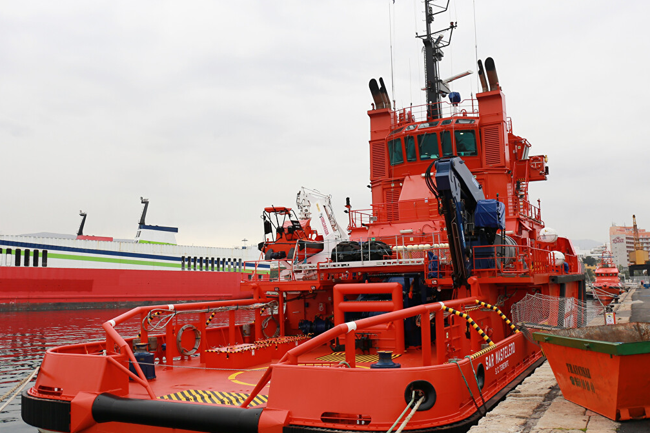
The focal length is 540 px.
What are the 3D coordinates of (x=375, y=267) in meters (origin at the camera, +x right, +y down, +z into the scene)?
(0.95, 0.95, 10.00)

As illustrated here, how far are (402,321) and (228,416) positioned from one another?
3.21 metres

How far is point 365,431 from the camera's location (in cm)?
573

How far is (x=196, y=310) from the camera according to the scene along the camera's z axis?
33.3ft

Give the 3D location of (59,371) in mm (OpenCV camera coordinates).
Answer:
(-3657, 2138, 7699)

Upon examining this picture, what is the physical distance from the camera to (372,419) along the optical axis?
19.1 ft

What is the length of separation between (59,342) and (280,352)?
543 inches

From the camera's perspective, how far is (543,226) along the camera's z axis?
1652cm

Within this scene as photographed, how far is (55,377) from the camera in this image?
304 inches

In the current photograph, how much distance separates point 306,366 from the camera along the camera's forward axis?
6113 millimetres

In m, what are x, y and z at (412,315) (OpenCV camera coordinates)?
(1.04, 1.18, 6.38)

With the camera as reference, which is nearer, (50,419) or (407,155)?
(50,419)

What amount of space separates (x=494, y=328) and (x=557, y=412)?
12.1ft

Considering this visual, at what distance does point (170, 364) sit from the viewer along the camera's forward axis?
1006cm

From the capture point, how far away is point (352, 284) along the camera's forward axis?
25.5ft

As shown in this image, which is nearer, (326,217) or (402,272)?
(402,272)

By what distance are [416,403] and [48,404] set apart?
5.03 m

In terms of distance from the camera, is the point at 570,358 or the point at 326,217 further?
the point at 326,217

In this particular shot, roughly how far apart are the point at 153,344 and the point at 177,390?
2289 millimetres

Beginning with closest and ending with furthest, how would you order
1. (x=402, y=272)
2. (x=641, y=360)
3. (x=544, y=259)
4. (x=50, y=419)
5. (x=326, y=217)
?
(x=641, y=360) → (x=50, y=419) → (x=402, y=272) → (x=544, y=259) → (x=326, y=217)

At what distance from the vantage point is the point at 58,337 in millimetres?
22472

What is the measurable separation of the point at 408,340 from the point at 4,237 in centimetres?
4170

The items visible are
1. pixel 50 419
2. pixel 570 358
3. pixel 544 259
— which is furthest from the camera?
pixel 544 259
